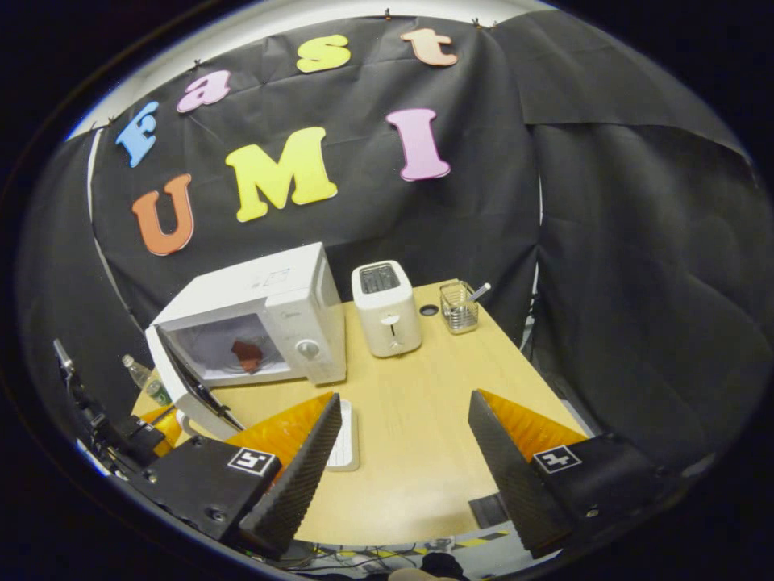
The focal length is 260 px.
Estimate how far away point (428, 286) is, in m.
0.869
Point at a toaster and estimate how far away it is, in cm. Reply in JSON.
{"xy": [384, 307], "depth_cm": 51.4}
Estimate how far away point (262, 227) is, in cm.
76.9
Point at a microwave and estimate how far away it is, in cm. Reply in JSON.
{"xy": [263, 311], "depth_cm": 42.7}
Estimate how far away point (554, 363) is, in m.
1.009
